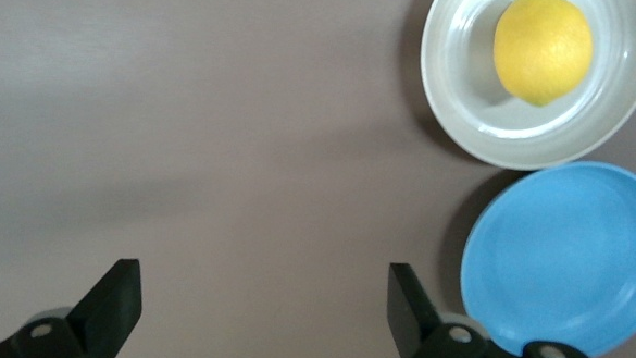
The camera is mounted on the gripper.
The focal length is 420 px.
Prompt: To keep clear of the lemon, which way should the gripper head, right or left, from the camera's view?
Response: left

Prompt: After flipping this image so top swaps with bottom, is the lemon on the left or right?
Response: right

